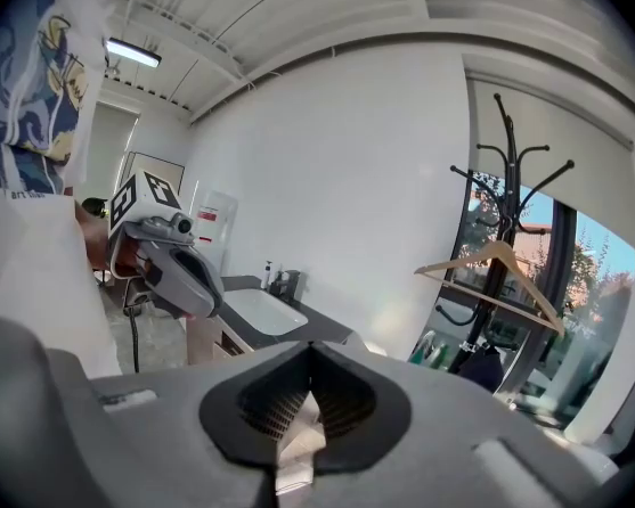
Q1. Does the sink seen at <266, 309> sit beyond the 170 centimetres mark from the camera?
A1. no

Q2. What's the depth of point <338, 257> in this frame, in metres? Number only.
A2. 0.884

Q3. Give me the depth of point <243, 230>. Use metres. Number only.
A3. 1.291

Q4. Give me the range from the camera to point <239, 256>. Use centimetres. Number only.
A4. 129.5

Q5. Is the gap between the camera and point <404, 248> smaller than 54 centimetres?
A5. no

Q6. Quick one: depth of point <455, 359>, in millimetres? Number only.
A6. 395

